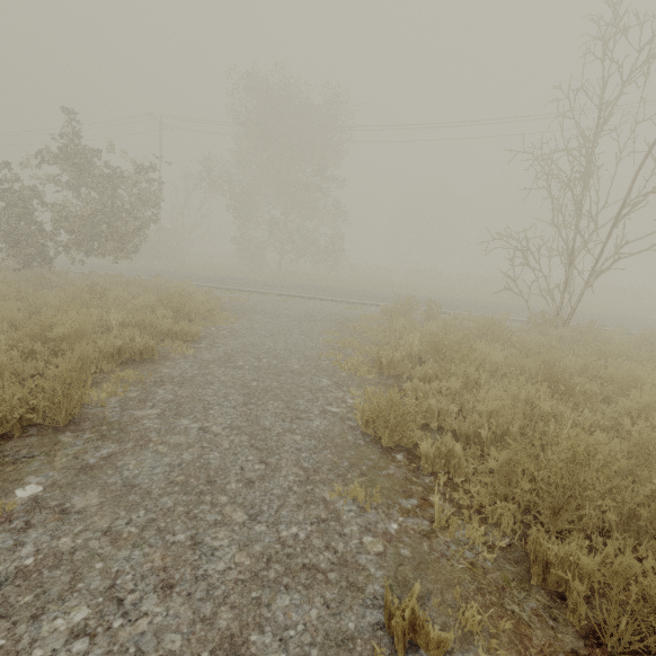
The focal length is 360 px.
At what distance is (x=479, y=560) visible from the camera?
2.25m

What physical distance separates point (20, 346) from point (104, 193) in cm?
1056

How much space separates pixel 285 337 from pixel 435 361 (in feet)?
11.8

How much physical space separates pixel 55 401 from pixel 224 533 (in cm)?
230

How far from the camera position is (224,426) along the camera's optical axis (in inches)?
151

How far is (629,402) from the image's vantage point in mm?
3930

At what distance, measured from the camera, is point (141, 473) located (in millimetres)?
2928

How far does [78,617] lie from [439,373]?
440cm

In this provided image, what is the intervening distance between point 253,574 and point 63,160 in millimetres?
16574

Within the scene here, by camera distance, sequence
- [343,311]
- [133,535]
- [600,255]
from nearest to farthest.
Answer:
[133,535] → [600,255] → [343,311]

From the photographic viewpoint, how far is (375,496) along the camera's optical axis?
2728 millimetres

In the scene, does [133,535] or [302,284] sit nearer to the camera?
[133,535]

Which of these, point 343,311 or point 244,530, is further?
point 343,311

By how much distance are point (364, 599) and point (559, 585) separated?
117 cm

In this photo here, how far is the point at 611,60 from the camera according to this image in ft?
28.0

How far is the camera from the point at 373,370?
19.7ft

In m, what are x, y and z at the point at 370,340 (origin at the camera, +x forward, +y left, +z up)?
(8.66, -1.03, -0.32)

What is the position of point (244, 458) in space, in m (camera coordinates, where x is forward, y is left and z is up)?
(3.25, 0.76, -1.18)

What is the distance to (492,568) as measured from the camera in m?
2.19

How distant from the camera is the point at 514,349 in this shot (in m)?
7.09

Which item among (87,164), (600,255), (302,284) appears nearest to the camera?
(600,255)

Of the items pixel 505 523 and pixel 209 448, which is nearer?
pixel 505 523

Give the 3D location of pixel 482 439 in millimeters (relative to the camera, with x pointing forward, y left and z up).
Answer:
(3677, -1614, -1158)
